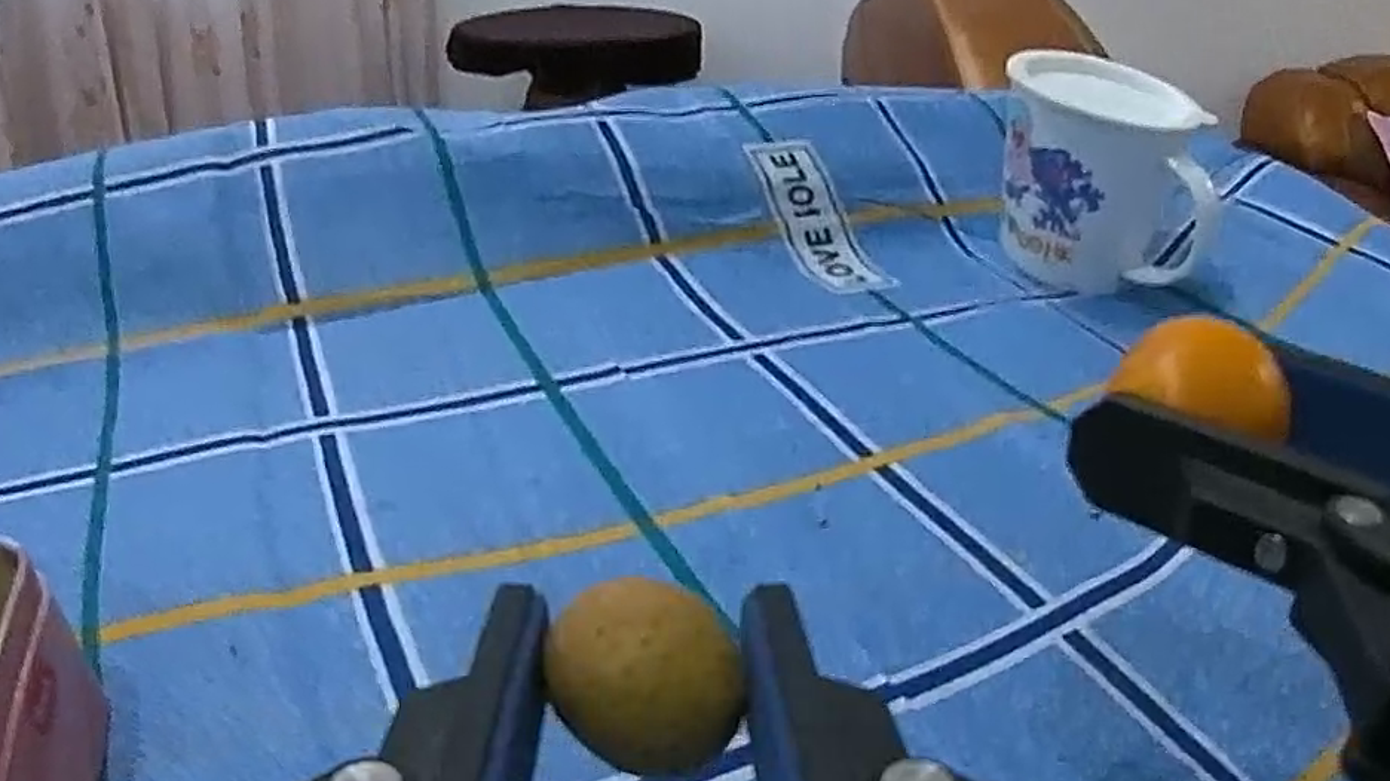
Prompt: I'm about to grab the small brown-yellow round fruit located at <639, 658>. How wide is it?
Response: ~2.3 cm

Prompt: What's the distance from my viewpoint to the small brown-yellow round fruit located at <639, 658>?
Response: ~10.4 cm

